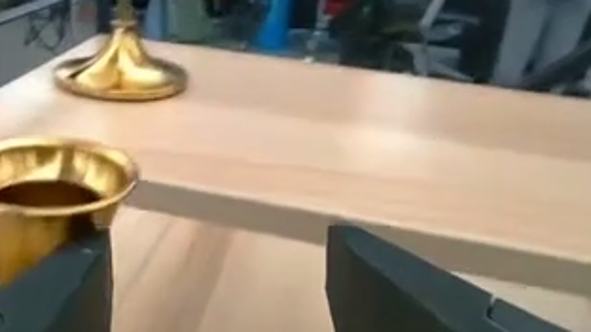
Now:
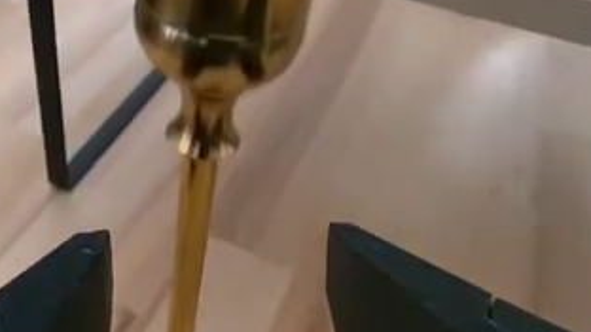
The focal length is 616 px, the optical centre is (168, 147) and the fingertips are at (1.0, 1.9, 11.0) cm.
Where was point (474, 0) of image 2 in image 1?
[305, 231]
